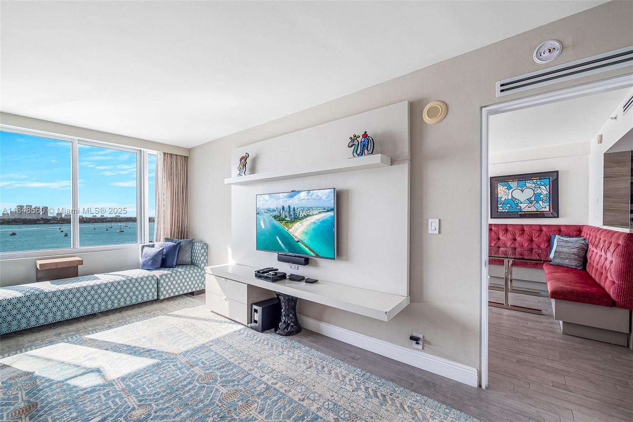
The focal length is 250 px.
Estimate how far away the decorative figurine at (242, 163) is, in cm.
314.8
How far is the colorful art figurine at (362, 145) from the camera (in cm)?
211.9
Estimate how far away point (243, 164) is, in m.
3.118
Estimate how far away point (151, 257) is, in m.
3.716
